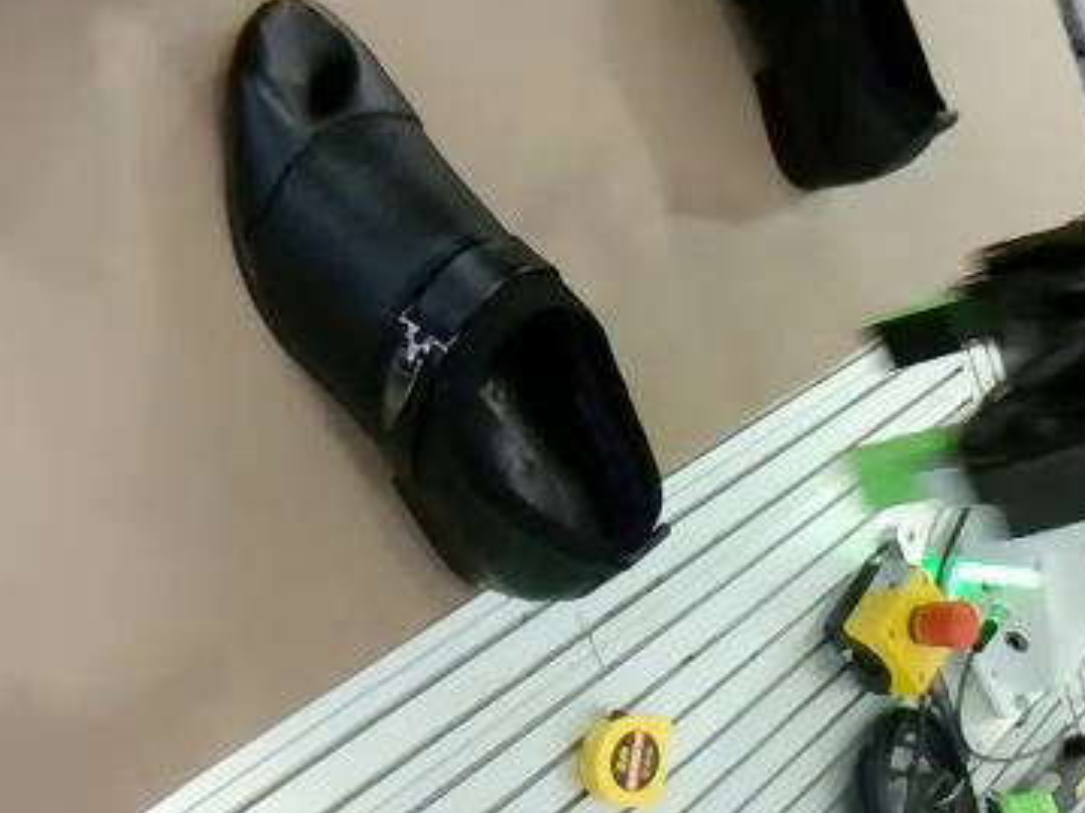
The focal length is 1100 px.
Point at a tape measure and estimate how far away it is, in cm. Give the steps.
Location: (624, 751)
Edge pixels: (618, 805), (630, 718)
Size in the image = √((630 − 618)² + (805 − 718)²) = 88 px
Physical size ≈ 5.6 cm
Depth = focal length × physical size ÷ size in the image = 1100 × 5.6 ÷ 88 = 70.0 cm
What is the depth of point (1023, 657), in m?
0.928
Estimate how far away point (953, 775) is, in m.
0.903
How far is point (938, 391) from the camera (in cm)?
93.7
